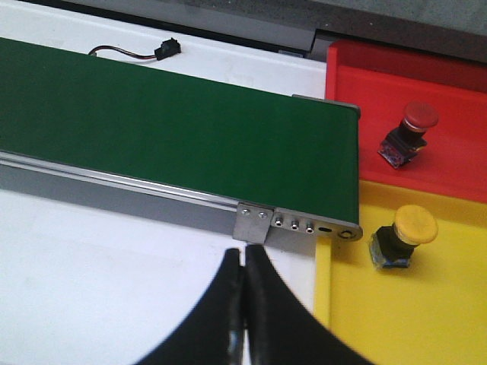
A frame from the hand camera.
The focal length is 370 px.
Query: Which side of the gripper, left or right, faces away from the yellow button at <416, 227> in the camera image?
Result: Left.
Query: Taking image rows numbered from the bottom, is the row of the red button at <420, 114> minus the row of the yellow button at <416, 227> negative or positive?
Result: Positive.
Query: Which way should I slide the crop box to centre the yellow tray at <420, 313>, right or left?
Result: Right.
